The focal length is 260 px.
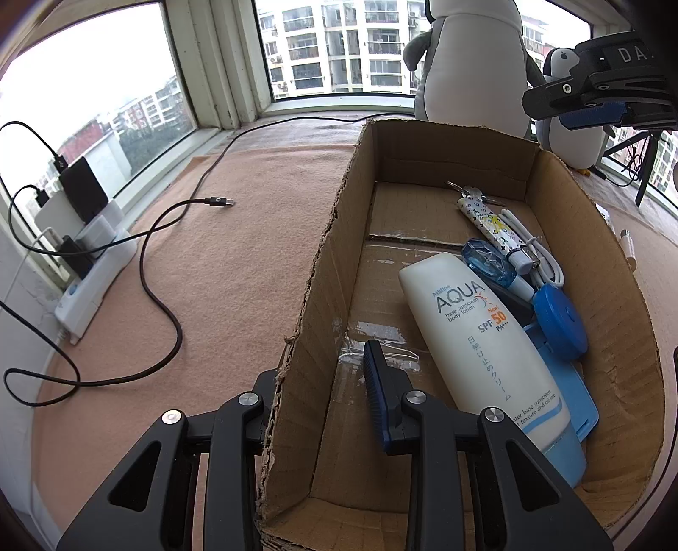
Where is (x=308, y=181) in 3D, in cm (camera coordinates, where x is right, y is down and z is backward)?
(-2.6, -10.1, -24.7)

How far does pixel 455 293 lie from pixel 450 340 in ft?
0.078

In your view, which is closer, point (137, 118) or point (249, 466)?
point (249, 466)

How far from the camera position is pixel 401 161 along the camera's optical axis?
0.680ft

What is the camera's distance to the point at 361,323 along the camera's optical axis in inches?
5.62

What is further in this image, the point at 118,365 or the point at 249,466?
the point at 118,365

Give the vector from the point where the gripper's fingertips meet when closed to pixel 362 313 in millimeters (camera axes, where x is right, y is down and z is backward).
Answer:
(17, -17, -16)

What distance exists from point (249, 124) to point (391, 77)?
0.918ft

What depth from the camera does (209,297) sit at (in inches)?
6.72

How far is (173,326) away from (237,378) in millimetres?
68

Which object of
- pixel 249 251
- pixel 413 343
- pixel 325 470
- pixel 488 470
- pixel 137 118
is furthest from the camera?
pixel 137 118

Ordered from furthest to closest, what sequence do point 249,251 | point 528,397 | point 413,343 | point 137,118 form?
point 137,118 > point 249,251 > point 413,343 > point 528,397

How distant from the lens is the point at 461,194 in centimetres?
20.5

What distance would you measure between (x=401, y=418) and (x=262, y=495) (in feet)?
0.158

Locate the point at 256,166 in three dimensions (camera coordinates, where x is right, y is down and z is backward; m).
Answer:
(-0.094, -0.141, -0.285)

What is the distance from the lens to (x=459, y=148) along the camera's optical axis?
0.605 feet

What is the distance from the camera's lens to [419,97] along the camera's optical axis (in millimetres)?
282

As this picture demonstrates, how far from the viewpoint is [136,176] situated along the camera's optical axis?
0.950 ft

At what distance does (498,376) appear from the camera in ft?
0.279

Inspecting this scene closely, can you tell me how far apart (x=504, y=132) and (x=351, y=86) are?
29.2cm

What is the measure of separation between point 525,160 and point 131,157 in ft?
1.626

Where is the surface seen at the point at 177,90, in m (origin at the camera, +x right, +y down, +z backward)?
(-0.278, -0.341, -0.306)

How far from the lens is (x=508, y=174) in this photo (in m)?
0.184

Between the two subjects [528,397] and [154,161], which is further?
[154,161]

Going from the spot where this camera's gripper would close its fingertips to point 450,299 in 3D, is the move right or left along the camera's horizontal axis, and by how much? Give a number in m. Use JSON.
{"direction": "right", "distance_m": 0.054}

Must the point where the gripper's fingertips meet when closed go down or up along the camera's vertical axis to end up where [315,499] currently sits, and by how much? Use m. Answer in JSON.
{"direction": "down", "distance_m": 0.063}

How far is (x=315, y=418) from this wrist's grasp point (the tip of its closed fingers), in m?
0.042
